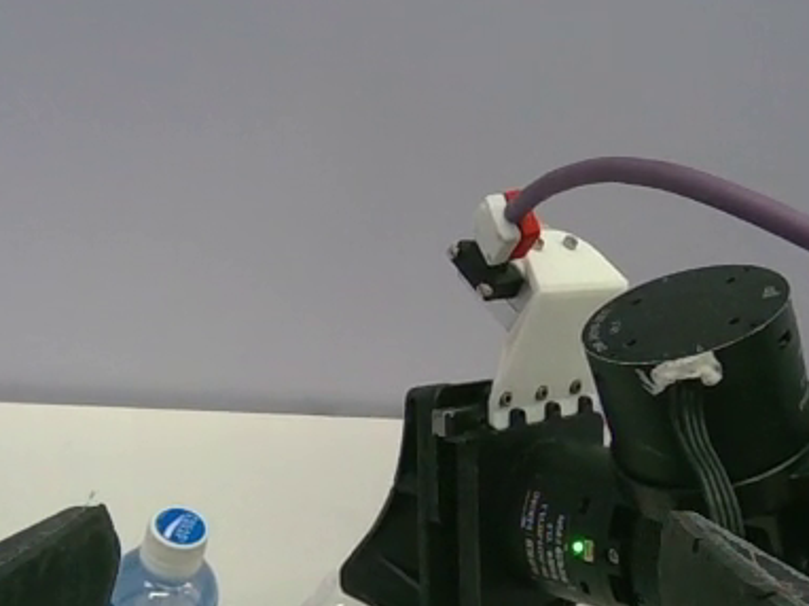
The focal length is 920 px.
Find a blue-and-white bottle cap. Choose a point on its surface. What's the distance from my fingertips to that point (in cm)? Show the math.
Where the fingertips would meet: at (384, 527), depth: about 14.9 cm
Blue-and-white bottle cap: at (174, 539), depth: about 44.4 cm
Forward = object depth - fingertip depth = 44.4 - 14.9 = 29.5 cm
Right of the fingertips: about -11.2 cm
Down from the fingertips: about 3.9 cm
Distance = sqrt(forward^2 + right^2 + down^2) = sqrt(29.5^2 + (-11.2)^2 + 3.9^2) = 31.8 cm
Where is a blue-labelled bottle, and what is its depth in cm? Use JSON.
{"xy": [162, 600], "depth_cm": 45.6}
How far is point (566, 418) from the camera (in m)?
0.335
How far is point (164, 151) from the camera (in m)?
0.703
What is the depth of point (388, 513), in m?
0.370
